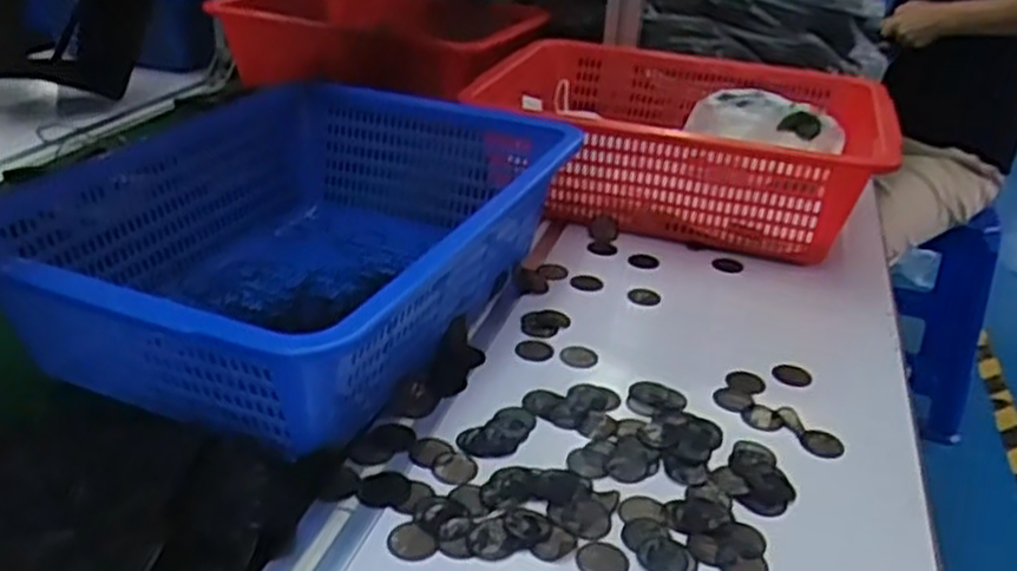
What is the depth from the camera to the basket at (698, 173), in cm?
87.7
